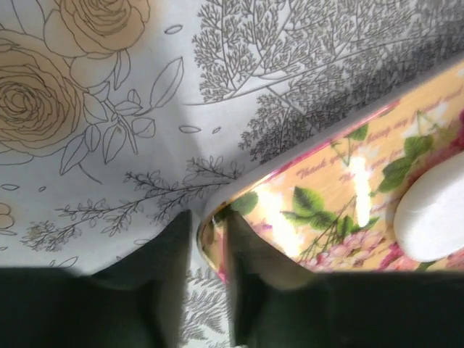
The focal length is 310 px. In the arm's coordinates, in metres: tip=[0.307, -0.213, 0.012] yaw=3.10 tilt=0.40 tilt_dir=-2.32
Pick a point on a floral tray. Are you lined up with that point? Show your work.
Floral tray: at (318, 208)
Spot straight below the gripper: (205, 216)
Gap right in the image ≈ 0.061 m
Gap up in the image ≈ -0.006 m (measured in the arm's xy plane; from this camera angle, the point appears above the landing spot)
Image right, in the arm's axes = (cos(yaw), sin(yaw)) = (cos(3.10), sin(3.10)) = (-0.999, 0.042)
Image up, in the arm's axes = (-sin(yaw), cos(yaw)) = (-0.042, -0.999)
Move = gap right × image right + gap up × image up = 0.061 × (-0.999, 0.042) + (-0.006) × (-0.042, -0.999) = (-0.061, 0.009) m
Target = tip + move = (0.307, -0.213) + (-0.061, 0.009) = (0.246, -0.204) m
Distance to move = √((-0.061)² + 0.009²) = 0.062 m
Lined up (within 0.02 m)? 0.062 ≥ 0.02, so no
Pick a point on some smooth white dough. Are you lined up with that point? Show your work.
Smooth white dough: at (457, 204)
Spot straight below the gripper: (205, 216)
Gap right in the image ≈ 0.136 m
Gap up in the image ≈ -0.005 m (measured in the arm's xy plane; from this camera angle, the point appears above the landing spot)
Image right, in the arm's axes = (cos(yaw), sin(yaw)) = (cos(3.10), sin(3.10)) = (-0.999, 0.042)
Image up, in the arm's axes = (-sin(yaw), cos(yaw)) = (-0.042, -0.999)
Move = gap right × image right + gap up × image up = 0.136 × (-0.999, 0.042) + (-0.005) × (-0.042, -0.999) = (-0.136, 0.011) m
Target = tip + move = (0.307, -0.213) + (-0.136, 0.011) = (0.171, -0.202) m
Distance to move = √((-0.136)² + 0.011²) = 0.136 m
Lined up (within 0.02 m)? 0.136 ≥ 0.02, so no
